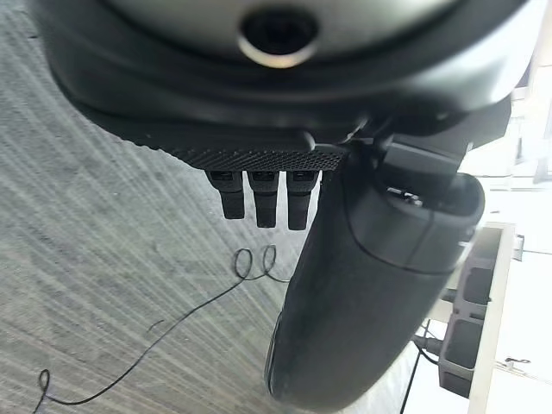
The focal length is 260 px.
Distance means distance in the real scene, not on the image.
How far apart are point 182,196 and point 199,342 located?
1.419 ft

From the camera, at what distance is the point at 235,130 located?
5.7 cm

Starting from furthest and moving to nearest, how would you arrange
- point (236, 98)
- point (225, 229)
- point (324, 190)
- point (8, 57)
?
point (225, 229), point (8, 57), point (324, 190), point (236, 98)

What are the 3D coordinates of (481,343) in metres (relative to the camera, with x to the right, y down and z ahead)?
(0.733, 0.481, 0.991)

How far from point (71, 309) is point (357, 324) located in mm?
678

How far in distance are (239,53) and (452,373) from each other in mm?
1353

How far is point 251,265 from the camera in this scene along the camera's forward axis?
88.8 centimetres

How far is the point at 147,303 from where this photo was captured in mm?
649

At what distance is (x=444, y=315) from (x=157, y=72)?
1.500 metres

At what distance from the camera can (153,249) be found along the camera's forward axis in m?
0.644

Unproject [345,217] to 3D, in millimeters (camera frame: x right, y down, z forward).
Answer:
(13, 0, 61)

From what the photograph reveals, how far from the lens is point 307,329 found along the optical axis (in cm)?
7.3

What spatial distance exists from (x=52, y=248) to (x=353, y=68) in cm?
65.8

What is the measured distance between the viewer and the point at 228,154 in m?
0.082

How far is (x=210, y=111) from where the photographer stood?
0.053m

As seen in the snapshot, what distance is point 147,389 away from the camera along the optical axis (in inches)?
26.31

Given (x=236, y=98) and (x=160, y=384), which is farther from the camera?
(x=160, y=384)

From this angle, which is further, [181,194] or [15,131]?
[181,194]

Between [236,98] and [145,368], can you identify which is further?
[145,368]

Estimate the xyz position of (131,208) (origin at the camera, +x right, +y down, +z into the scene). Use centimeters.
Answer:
(-35.9, -2.0, 59.9)

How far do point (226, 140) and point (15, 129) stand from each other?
603mm

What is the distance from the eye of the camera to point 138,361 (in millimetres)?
645

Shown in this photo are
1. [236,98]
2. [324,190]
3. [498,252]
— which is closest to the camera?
[236,98]
